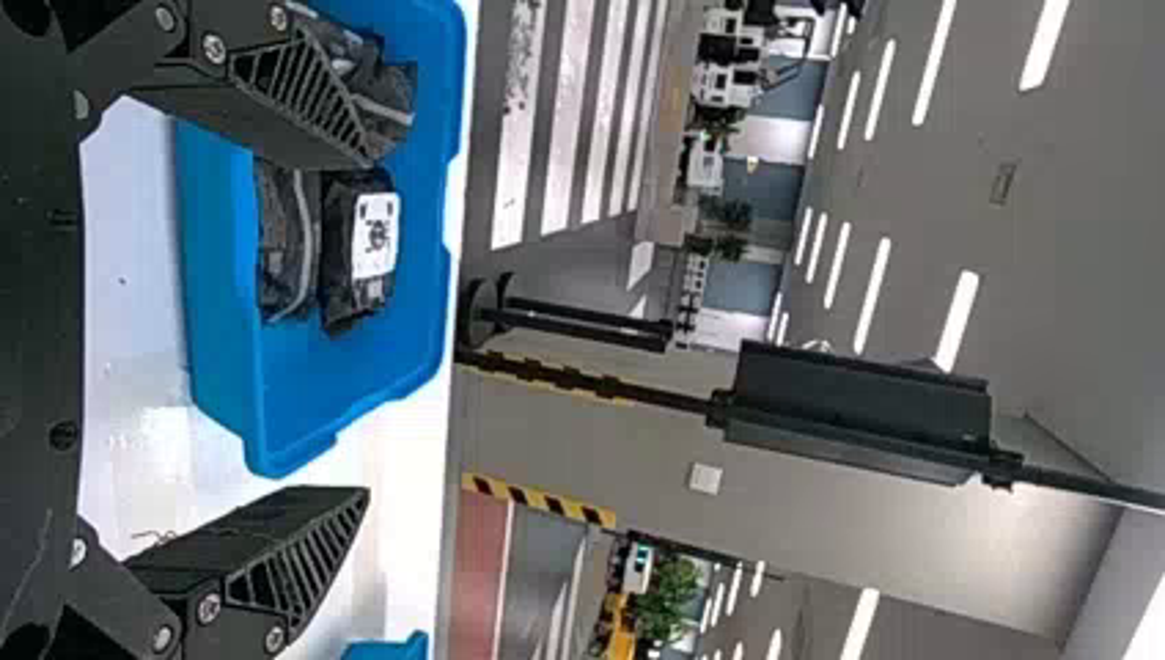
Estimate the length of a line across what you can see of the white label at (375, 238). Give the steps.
Physical span ~ 6.6 cm
Opposite edges: (373, 277), (378, 195)
Span in pixels = sqrt((378 - 373)**2 + (277 - 195)**2) = 82 px
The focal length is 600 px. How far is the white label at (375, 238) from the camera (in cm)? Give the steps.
Distance = focal length * physical span / span in pixels = 600 * 6.6 / 82 = 48.3 cm
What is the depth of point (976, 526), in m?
2.396
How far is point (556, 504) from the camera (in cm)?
287.4
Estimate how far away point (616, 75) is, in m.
4.494
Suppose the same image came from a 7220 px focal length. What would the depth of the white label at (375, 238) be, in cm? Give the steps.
Distance = focal length * physical span / span in pixels = 7220 * 6.6 / 82 = 581.1 cm
